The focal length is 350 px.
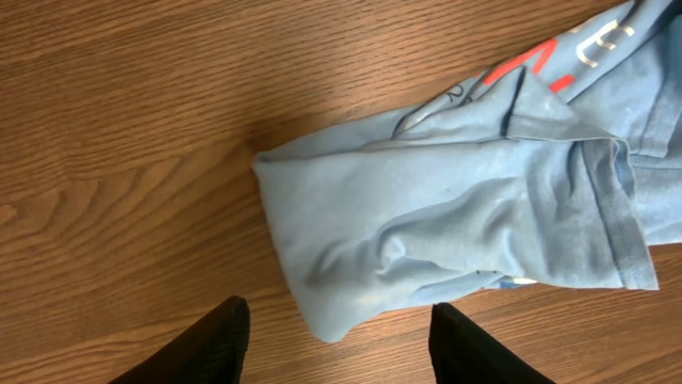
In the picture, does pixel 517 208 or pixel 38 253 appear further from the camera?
pixel 38 253

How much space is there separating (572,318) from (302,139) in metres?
0.281

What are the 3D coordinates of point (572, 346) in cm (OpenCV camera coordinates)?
(20.8, 13.8, 30.9)

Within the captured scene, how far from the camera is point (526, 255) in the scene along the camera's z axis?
0.739ft

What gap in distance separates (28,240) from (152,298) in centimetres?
10.1

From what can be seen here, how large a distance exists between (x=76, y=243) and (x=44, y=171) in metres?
0.058

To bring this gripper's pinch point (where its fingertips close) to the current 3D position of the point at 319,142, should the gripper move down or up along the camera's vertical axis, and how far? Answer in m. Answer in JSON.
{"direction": "up", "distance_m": 0.071}

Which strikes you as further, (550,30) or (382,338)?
(382,338)

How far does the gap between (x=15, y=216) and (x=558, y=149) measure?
15.54 inches

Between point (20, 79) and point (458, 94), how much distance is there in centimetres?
30.3

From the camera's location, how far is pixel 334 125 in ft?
0.834

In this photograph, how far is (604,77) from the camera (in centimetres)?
23.9

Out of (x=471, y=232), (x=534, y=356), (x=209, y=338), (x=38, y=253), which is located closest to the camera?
(x=209, y=338)

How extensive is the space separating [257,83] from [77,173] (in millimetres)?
149

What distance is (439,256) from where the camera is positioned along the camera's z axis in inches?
9.15

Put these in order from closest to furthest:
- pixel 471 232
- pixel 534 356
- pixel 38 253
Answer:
pixel 471 232
pixel 38 253
pixel 534 356

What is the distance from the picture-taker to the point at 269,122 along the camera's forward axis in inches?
9.89

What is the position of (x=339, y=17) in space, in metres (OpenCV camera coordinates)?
(-0.002, -0.121, 0.237)

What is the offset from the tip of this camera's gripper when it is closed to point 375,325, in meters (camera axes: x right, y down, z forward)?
(0.030, 0.079, 0.199)

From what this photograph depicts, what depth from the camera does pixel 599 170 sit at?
8.51 inches

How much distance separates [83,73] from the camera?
0.237m

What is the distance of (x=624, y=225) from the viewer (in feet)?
0.667

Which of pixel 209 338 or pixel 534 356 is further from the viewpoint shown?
pixel 534 356

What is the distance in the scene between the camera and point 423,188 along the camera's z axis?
9.41 inches

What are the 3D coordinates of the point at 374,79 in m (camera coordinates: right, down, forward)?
(0.023, -0.081, 0.248)

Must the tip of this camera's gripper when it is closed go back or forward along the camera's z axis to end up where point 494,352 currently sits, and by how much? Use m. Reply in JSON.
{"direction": "back", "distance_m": 0.030}

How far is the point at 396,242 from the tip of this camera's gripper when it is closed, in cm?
14.8
